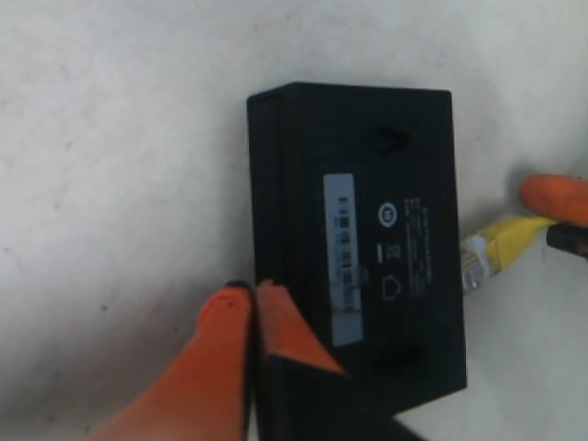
in-plane offset from the gripper's centerline to the black network box located at (x=379, y=162) (millimetres): 30 right, then 31 up
the black network box located at (x=379, y=162) camera range (millimetres): 128
